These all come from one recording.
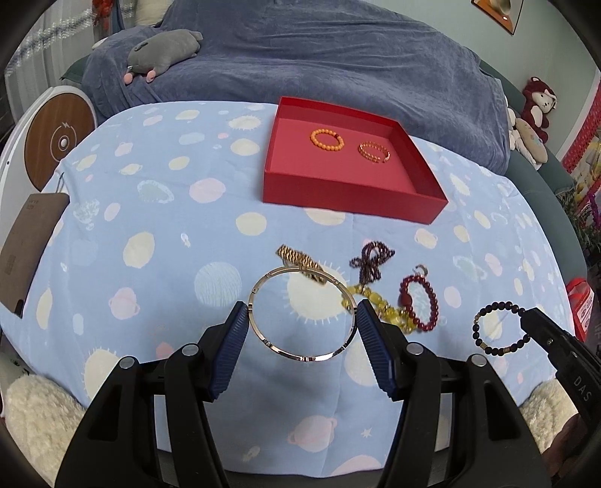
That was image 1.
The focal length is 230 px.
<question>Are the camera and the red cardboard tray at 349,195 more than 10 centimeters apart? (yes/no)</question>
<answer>yes</answer>
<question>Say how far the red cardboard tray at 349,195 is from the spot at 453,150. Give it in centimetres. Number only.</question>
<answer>96.8</answer>
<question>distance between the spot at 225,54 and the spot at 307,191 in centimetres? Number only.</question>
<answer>119.3</answer>
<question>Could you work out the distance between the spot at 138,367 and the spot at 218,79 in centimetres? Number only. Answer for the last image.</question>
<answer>97.9</answer>
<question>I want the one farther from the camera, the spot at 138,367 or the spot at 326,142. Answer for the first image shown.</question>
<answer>spot at 326,142</answer>
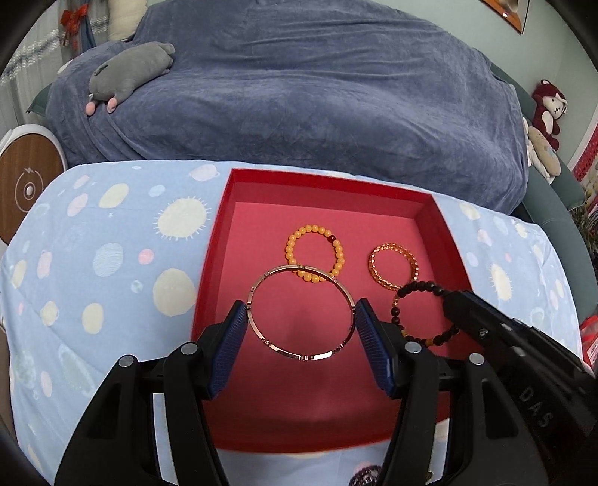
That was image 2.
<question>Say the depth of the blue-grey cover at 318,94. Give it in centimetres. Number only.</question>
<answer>62.5</answer>
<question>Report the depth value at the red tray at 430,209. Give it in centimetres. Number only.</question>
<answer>25.1</answer>
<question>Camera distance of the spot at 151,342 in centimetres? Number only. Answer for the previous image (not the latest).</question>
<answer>16.2</answer>
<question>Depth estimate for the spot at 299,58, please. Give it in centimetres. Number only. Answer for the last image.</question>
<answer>74.0</answer>
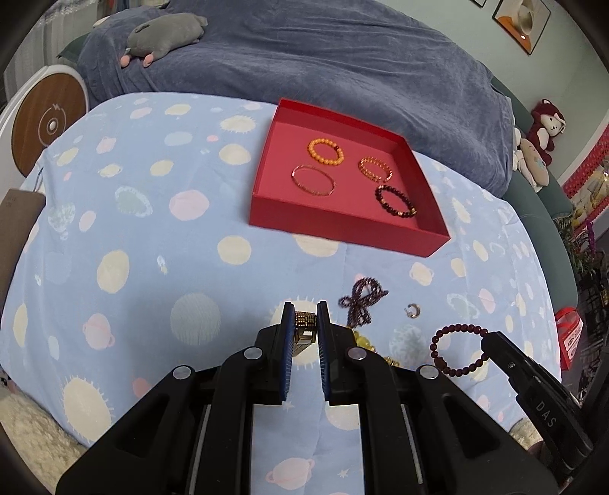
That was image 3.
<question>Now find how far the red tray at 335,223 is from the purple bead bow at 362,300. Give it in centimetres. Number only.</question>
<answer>8.4</answer>
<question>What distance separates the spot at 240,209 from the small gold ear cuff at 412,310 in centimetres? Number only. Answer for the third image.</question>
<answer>22.8</answer>
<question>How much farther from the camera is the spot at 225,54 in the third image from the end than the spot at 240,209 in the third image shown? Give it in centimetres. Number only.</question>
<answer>61.2</answer>
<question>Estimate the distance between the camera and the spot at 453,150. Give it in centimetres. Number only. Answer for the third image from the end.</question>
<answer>85.3</answer>
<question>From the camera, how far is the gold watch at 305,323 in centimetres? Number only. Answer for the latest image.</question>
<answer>11.7</answer>
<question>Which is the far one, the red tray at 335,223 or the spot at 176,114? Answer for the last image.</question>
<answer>spot at 176,114</answer>
